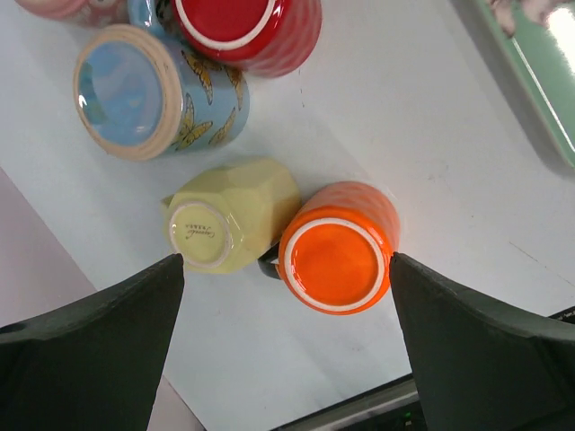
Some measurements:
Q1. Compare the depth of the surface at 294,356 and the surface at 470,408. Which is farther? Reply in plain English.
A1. Checking the surface at 294,356 against the surface at 470,408, the farther from the camera turns out to be the surface at 294,356.

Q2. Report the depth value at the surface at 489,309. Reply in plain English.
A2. Looking through the camera, the surface at 489,309 is about 8.5 cm away.

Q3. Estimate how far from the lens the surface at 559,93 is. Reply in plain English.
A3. Seen from the camera, the surface at 559,93 lies at a depth of 24.6 cm.

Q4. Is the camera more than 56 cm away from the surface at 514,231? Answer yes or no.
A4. no

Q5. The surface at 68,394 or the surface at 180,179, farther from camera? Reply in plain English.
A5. For the surface at 68,394 versus the surface at 180,179, the deeper object is the surface at 180,179.

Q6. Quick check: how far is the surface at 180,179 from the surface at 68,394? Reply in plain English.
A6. Between the surface at 180,179 and the surface at 68,394, the distance is 30.3 cm.

